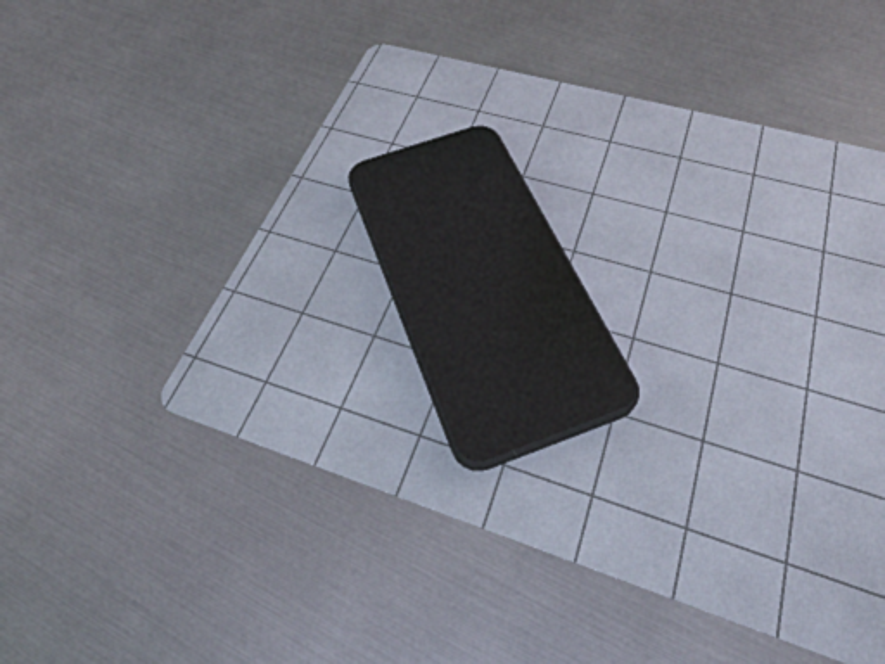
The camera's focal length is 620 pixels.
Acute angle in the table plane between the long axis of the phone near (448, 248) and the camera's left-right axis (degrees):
70
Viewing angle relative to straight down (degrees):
27
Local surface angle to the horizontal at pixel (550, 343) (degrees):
0
